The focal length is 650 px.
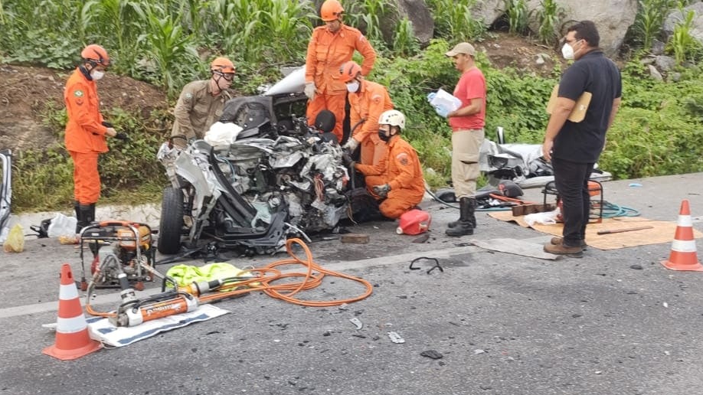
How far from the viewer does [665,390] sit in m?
3.40

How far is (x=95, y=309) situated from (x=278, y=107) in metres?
4.23

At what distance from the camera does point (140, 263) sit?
4.65 m

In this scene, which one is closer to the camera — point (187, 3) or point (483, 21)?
point (187, 3)

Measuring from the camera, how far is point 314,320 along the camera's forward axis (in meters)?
4.26

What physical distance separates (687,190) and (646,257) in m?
3.95

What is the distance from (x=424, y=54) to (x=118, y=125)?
5.56 meters

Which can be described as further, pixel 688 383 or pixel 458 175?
pixel 458 175

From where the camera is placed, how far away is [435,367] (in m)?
3.60

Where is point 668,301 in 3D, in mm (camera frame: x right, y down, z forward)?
(2229, 733, 4722)

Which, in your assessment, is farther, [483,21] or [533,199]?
[483,21]

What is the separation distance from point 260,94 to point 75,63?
8.91 feet

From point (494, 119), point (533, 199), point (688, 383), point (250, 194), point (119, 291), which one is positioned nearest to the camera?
point (688, 383)

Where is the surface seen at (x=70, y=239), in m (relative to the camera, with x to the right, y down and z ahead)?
(-2.82, 0.43, 6.30)

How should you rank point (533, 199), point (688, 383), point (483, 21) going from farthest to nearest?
1. point (483, 21)
2. point (533, 199)
3. point (688, 383)

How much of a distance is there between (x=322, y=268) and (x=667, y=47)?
1220cm

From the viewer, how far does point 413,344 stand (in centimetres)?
388

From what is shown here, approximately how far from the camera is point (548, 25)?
45.6 feet

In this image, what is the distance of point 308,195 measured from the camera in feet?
20.5

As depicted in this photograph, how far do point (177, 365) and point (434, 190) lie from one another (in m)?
5.74

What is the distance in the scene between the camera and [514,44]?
13.8 metres

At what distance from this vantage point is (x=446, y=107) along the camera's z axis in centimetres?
669

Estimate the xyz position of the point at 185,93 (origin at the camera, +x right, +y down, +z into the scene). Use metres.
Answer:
(-1.87, -1.17, 7.16)
